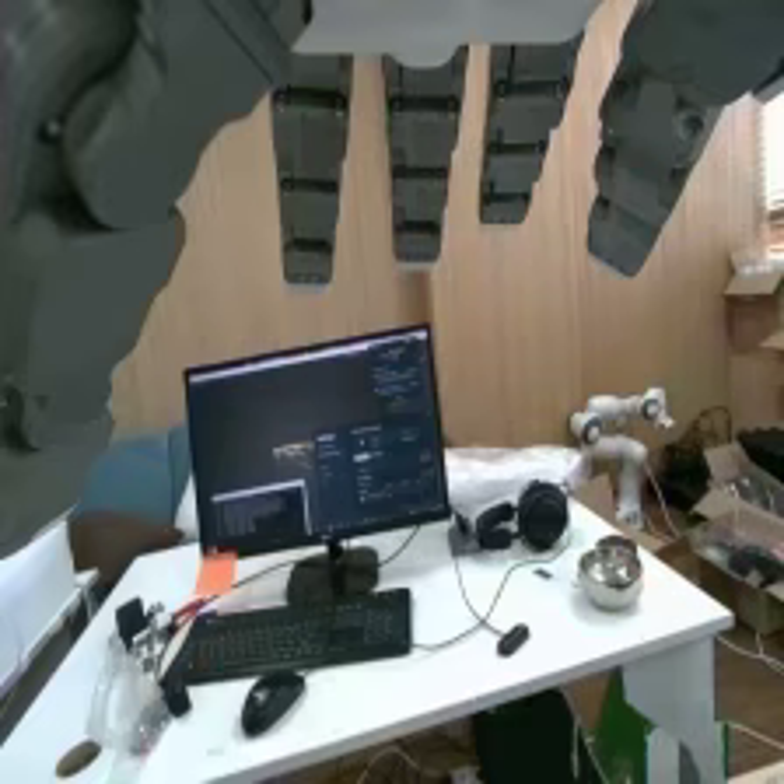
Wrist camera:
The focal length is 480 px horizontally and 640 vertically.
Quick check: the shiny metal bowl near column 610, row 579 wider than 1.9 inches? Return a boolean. True
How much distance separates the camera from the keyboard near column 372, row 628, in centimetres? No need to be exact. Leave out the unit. 86
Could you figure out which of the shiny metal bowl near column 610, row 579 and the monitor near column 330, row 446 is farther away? monitor
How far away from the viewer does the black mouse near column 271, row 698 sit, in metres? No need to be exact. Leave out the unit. 0.71
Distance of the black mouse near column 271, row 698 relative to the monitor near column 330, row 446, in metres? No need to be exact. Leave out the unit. 0.41
